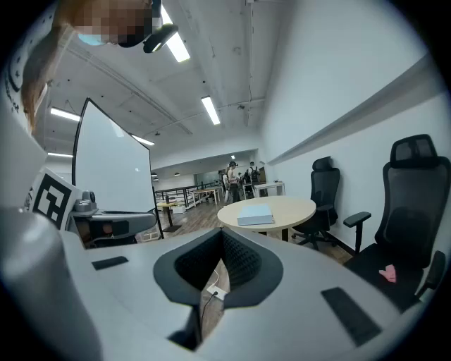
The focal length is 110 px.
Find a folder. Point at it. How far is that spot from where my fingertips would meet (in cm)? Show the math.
Where the fingertips would meet: at (215, 226), depth ~ 10.7 cm
Folder: at (255, 215), depth ~ 70.5 cm
Forward = object depth - fingertip depth = 70.5 - 10.7 = 59.8 cm
Right of the fingertips ~ 24.1 cm
Down from the fingertips ~ 22.0 cm
Distance = sqrt(forward**2 + right**2 + down**2) = sqrt(59.8**2 + 24.1**2 + 22.0**2) = 68.1 cm
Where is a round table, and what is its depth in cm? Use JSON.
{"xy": [296, 208], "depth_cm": 79.6}
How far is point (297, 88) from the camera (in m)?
1.07
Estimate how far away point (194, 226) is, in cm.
259.3
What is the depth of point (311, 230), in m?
0.83
